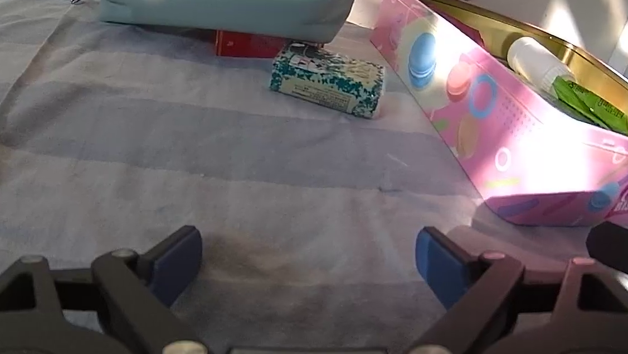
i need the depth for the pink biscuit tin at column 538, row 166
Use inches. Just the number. 7.9
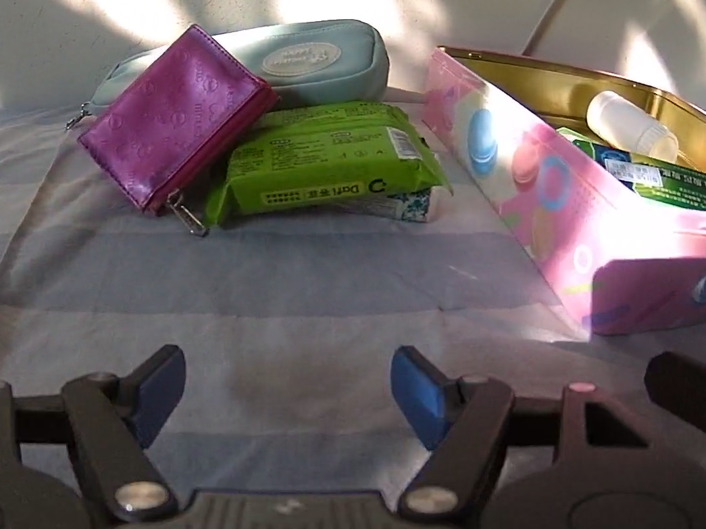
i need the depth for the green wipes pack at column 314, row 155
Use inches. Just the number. 10.1
